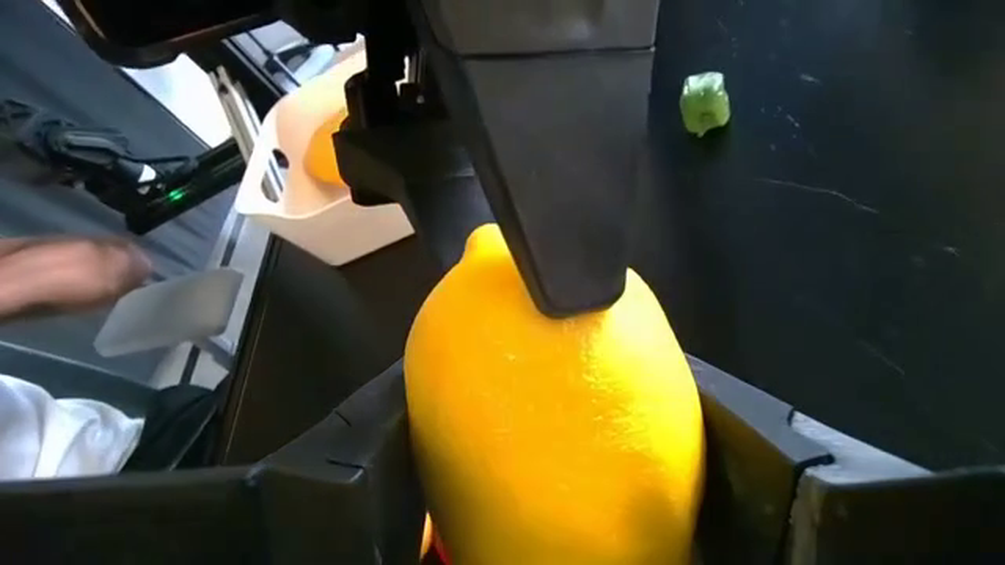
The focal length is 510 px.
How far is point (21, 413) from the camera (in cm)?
59.2
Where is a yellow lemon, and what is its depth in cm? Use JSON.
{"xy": [556, 408], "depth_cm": 6.8}
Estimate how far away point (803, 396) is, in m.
0.203
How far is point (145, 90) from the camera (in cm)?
227.7
